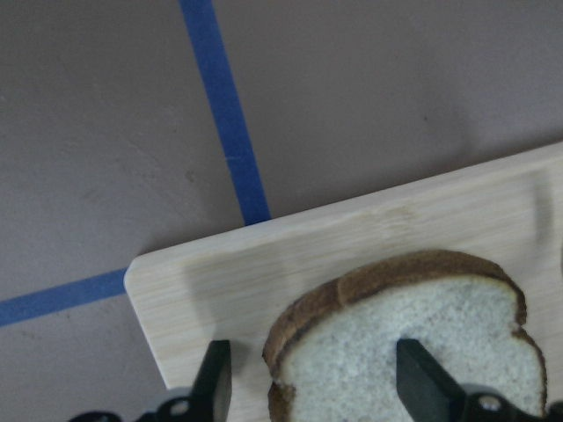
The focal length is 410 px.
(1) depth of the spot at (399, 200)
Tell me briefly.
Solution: Maybe 0.139 metres.
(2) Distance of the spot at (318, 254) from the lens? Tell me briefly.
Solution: 0.141 metres, roughly.
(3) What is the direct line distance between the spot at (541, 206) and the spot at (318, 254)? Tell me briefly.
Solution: Just about 0.081 metres.
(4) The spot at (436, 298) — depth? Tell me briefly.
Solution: That's 0.135 metres.
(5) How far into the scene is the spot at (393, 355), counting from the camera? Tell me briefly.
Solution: The spot at (393, 355) sits about 0.139 metres away.
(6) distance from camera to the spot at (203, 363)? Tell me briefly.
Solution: Maybe 0.134 metres.
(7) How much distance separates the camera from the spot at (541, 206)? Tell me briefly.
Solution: Roughly 0.144 metres from the viewpoint.
